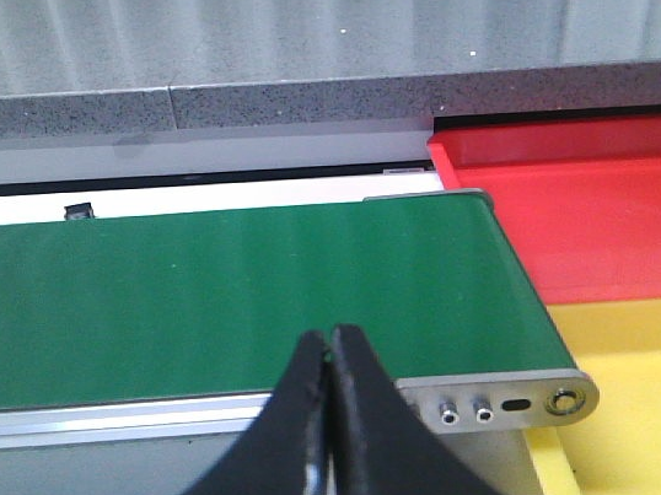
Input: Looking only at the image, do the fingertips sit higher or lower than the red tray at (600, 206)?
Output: Lower
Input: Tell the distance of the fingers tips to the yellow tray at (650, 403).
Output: 25.8 centimetres
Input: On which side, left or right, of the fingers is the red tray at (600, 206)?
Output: Right
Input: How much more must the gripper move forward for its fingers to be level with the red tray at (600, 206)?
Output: 35.2 centimetres
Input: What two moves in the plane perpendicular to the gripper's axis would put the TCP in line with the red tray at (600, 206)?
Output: 20.9 centimetres right and 9.4 centimetres down
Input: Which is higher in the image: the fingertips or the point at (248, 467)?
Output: The fingertips
